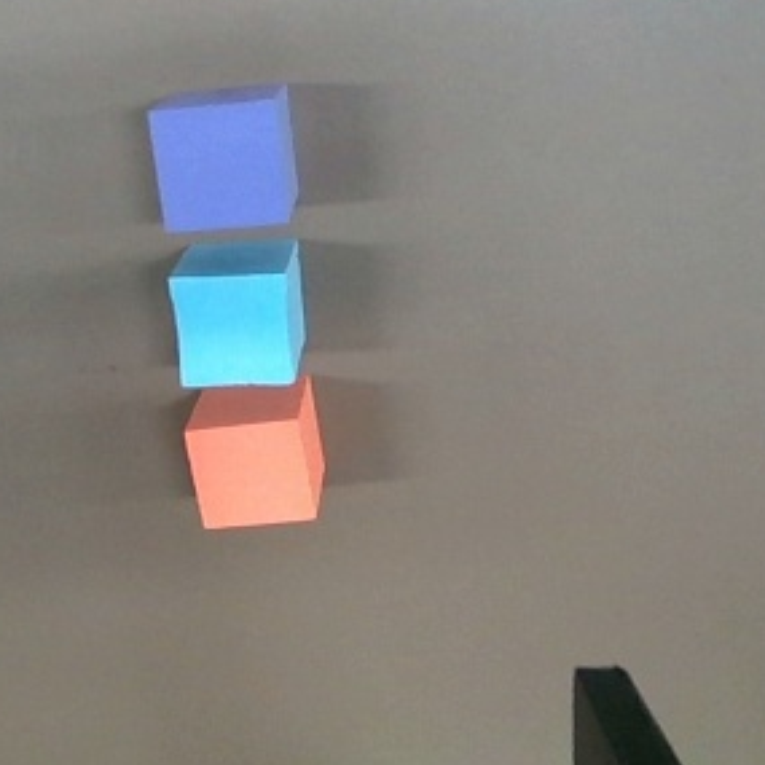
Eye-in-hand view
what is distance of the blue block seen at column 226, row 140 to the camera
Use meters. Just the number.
0.48
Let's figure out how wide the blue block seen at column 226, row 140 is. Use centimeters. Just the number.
6
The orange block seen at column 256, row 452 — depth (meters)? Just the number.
0.55
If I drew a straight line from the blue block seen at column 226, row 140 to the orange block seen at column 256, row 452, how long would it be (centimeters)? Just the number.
17
